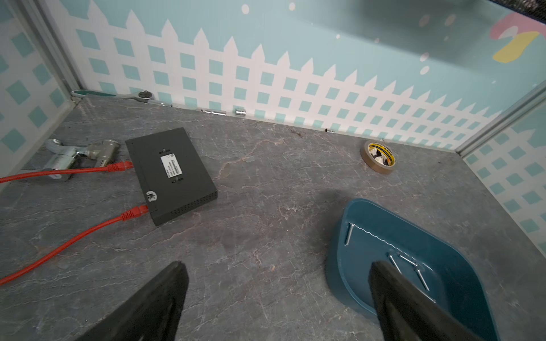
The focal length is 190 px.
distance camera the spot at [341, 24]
39.2 centimeters
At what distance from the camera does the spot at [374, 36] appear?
41.4 centimeters
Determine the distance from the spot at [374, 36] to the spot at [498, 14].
26.7 centimeters
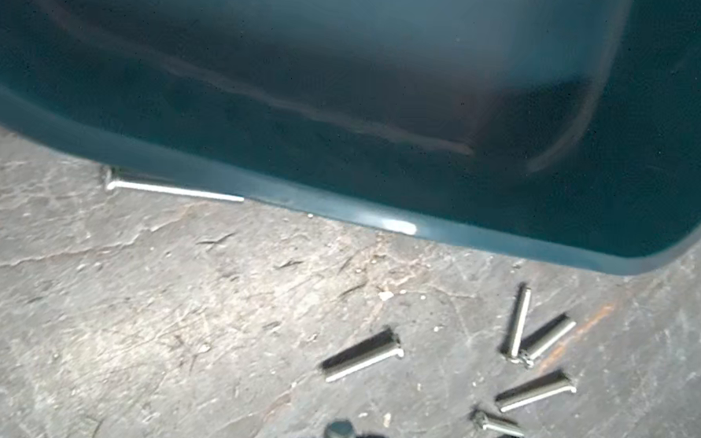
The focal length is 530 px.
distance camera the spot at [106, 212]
15.6 centimeters
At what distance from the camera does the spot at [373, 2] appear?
16.9 centimeters
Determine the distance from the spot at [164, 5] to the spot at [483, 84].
11.6 centimeters
